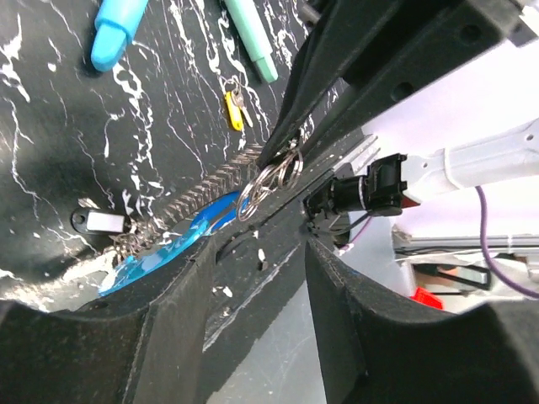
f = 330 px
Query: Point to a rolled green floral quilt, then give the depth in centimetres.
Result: I don't see a rolled green floral quilt.
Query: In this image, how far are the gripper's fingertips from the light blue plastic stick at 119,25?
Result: 24.4 centimeters
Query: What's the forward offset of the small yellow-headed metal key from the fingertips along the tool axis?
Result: 27.5 centimeters
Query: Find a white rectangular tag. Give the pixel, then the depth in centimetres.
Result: 105,220, 27.7 centimeters
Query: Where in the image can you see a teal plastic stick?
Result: 253,43
